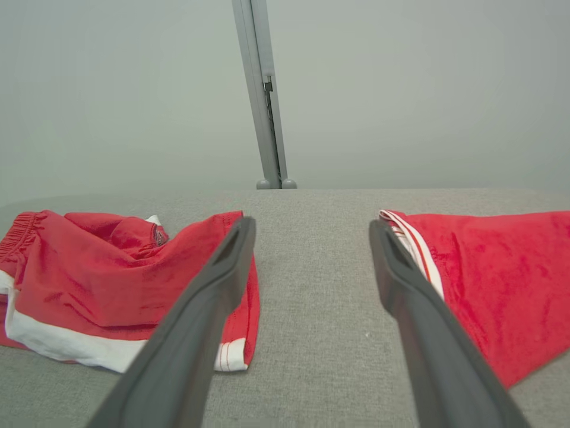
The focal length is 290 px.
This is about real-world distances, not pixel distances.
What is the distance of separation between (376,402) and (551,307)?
0.16 meters

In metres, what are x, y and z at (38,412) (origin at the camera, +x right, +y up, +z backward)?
(-0.183, -0.147, -0.225)

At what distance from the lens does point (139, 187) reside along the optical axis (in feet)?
2.90

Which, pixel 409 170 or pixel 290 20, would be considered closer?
pixel 290 20

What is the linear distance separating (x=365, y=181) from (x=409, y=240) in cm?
47.9

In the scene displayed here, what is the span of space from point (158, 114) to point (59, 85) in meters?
0.26

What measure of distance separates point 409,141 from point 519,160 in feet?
0.83

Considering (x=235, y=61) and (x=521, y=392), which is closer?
(x=521, y=392)

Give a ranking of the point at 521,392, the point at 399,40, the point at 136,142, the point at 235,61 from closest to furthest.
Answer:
the point at 521,392 < the point at 399,40 < the point at 235,61 < the point at 136,142

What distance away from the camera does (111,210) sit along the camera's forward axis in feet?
1.60

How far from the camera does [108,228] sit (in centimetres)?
29.2

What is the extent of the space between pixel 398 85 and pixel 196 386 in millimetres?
657

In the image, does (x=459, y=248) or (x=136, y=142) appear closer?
(x=459, y=248)

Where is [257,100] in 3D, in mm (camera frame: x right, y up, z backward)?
(-61, 261, -675)

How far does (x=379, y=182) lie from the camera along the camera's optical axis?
2.350ft

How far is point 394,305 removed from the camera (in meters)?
0.08

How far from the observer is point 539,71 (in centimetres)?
50.5

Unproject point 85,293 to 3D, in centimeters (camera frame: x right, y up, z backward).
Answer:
(-16.8, -6.7, -26.0)

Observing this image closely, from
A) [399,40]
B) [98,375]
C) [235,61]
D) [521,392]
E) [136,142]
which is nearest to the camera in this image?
[521,392]

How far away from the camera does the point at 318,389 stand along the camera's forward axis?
205mm

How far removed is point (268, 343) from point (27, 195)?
3.709 ft

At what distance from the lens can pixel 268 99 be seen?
2.239ft

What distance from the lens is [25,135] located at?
2.841 feet
